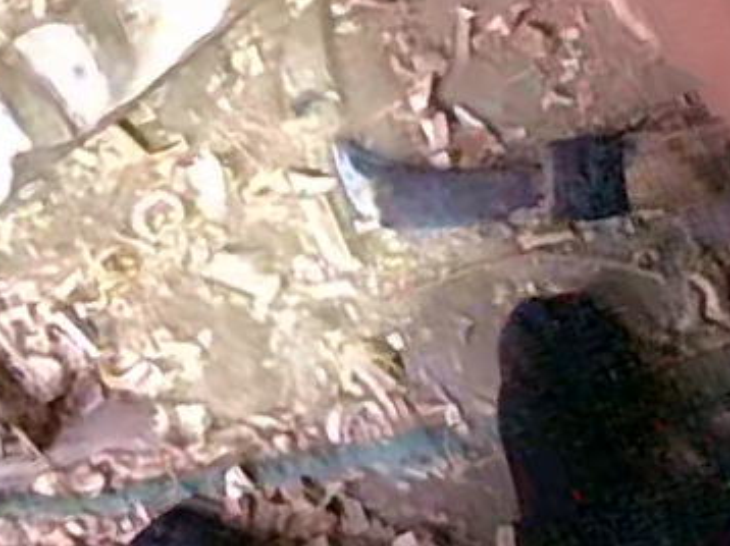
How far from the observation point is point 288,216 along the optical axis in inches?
29.24

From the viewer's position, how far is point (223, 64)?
76.0 centimetres

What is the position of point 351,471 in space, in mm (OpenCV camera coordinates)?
(-8, 121, 720)

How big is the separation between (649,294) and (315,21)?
27.3 centimetres

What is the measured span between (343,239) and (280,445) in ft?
0.44

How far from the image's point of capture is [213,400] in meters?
0.71

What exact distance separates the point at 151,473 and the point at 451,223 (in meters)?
0.24

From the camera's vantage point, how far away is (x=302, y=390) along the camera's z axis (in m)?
0.72

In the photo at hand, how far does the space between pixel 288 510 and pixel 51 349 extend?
0.570 feet

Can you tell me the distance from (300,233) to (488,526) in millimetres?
212

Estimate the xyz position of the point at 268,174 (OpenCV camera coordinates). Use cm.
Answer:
(-6.1, -6.3, 74.8)

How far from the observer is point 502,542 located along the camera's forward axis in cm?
71.0

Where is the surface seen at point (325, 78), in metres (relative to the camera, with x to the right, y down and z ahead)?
(-0.026, -0.125, 0.760)

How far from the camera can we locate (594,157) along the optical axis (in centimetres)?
71.0

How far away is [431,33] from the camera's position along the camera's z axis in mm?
768

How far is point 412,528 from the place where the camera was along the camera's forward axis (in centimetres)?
71.4

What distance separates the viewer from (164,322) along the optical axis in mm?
723

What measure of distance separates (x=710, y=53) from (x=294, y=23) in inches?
13.27
